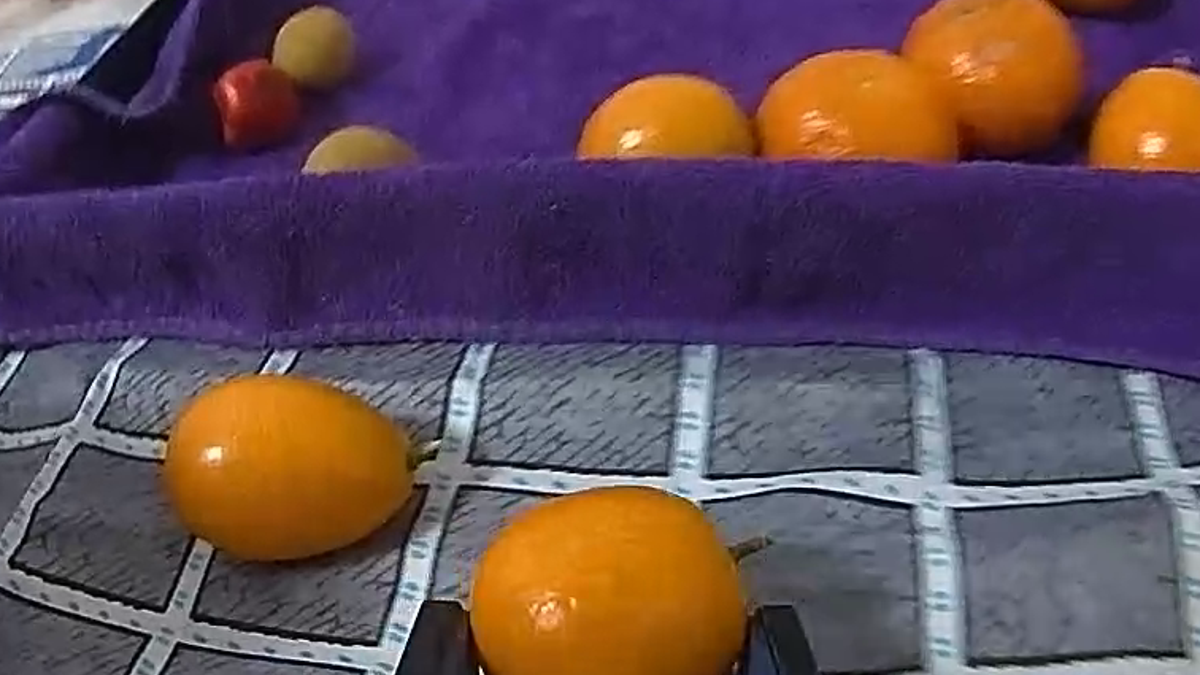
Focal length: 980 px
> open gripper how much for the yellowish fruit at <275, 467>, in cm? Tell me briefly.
Maybe 3.0 centimeters.
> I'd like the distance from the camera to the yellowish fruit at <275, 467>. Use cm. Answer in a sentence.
It's 14.9 centimeters away.
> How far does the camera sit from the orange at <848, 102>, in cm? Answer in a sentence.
It's roughly 17.9 centimeters from the lens.
